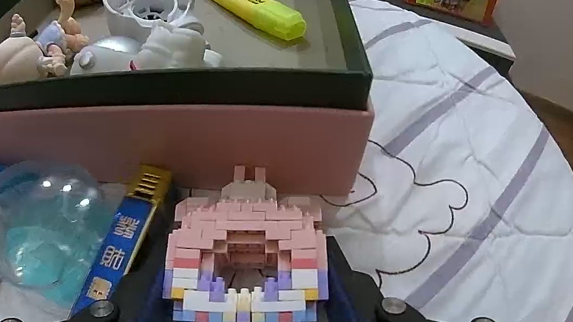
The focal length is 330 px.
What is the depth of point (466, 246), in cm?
10.9
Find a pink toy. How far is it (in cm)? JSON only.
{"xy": [243, 236], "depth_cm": 9.9}
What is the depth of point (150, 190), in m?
0.119
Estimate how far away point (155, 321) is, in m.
0.082
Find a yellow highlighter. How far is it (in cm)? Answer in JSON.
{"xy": [267, 14], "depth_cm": 19.3}
